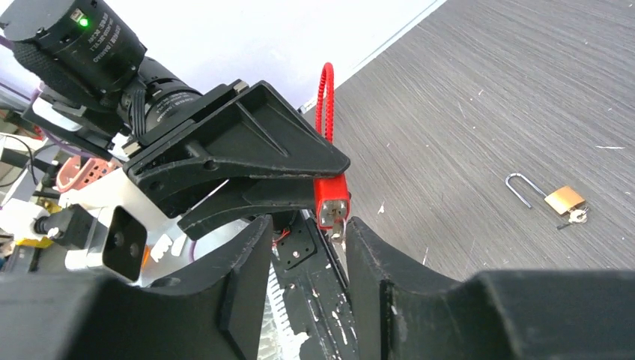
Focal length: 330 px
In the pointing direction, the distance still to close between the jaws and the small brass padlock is 5.7 inches.
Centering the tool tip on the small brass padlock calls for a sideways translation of 11.7 inches to the right.
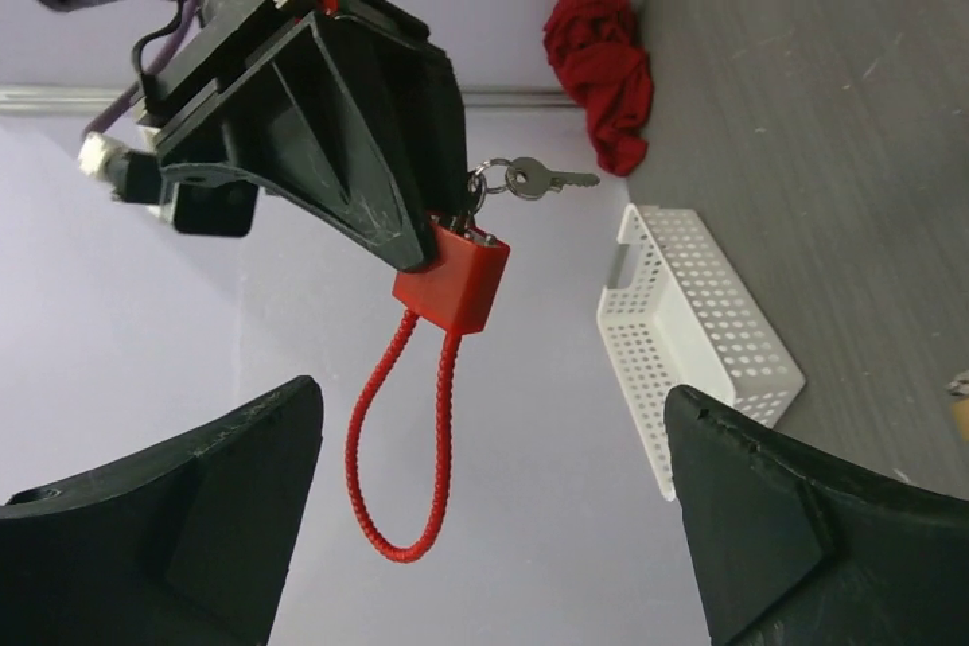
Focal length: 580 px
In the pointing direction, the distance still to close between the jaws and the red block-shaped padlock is 1.6 inches.
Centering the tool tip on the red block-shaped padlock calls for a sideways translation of 0.5 inches to the left.
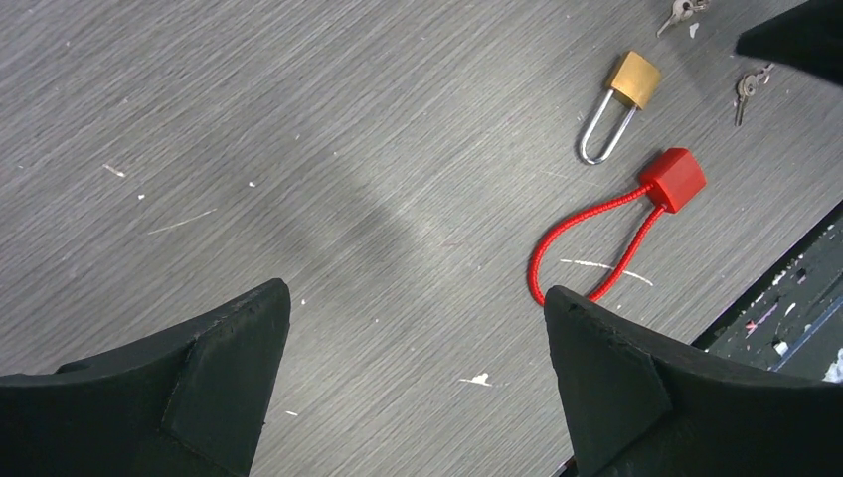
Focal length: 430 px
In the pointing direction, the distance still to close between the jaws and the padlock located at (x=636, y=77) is 6.7 inches.
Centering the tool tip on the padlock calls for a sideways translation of 5.5 inches to the right.
